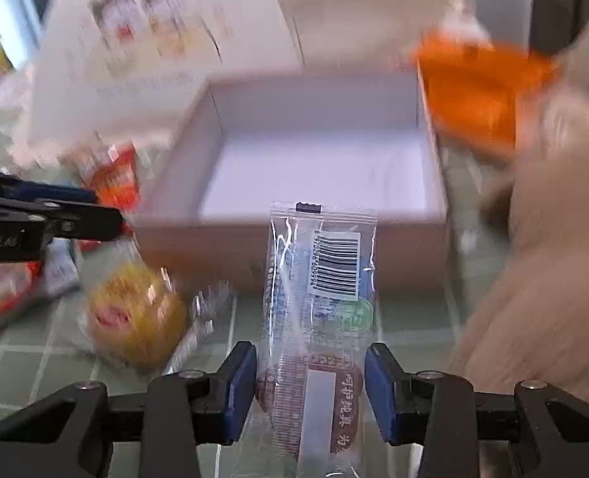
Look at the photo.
Q: Next: depth of the spot at column 207, row 228 minus depth of the spot at column 551, row 283. Answer in a sentence.
A: I'd say 11.5 cm.
Q: Assess if the spot at column 54, row 456 is at a larger distance from the camera than the spot at column 69, row 59. (yes/no)
A: No.
Q: I'd like to know which is nearer the camera: the spot at column 388, row 257 or the spot at column 129, row 72. Answer in a sentence.
A: The spot at column 388, row 257 is closer to the camera.
